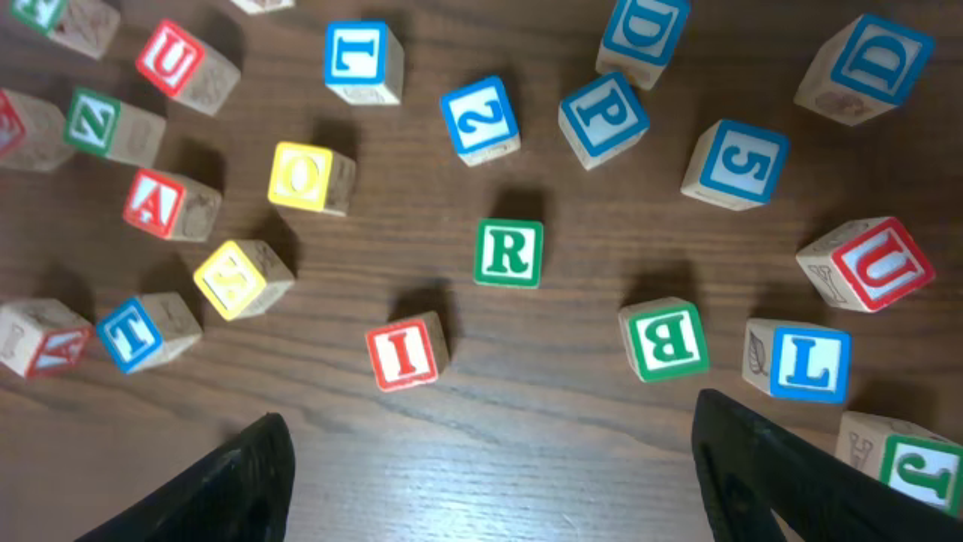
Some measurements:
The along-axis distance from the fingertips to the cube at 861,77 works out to 14 cm.
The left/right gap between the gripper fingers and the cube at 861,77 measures 16 cm right.
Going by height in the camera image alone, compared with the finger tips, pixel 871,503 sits lower.
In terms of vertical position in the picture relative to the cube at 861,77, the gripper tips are further down.
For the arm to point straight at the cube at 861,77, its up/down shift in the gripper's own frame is 6 cm up.
